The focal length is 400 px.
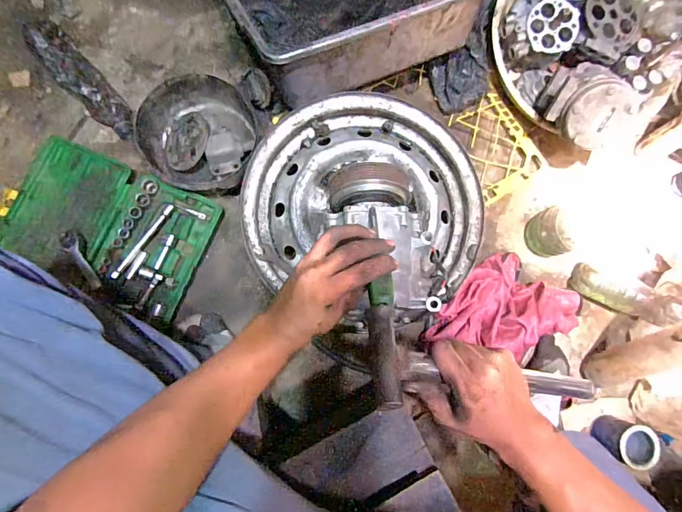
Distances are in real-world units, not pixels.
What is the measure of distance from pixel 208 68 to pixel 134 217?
1.035ft

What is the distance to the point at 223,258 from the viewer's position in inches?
27.79

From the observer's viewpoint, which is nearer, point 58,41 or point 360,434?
point 360,434

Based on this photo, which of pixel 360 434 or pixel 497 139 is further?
pixel 497 139

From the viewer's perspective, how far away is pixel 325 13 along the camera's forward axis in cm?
75.6

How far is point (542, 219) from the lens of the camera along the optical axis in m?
0.738

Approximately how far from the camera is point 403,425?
1.644 feet

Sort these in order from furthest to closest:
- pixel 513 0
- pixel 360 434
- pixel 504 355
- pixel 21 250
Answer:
pixel 513 0
pixel 21 250
pixel 360 434
pixel 504 355

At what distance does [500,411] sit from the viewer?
14.17 inches

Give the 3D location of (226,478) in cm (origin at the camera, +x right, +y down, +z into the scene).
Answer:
(-10.7, 21.1, 38.0)

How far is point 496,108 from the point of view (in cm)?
78.0

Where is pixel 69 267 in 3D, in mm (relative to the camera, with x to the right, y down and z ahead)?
(-429, 19, 657)

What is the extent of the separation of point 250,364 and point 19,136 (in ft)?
2.175

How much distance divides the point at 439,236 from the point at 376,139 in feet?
0.591

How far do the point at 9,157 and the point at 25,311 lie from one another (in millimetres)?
549

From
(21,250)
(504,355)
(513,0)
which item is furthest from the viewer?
(513,0)

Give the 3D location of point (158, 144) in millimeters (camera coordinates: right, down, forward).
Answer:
(-318, -195, 725)

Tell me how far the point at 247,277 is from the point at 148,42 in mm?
474

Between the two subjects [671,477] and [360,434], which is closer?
[360,434]

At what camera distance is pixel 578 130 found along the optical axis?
646 mm

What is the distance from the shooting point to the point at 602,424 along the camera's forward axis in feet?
2.267

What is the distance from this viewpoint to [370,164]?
0.523 metres

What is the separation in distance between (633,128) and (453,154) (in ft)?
1.439
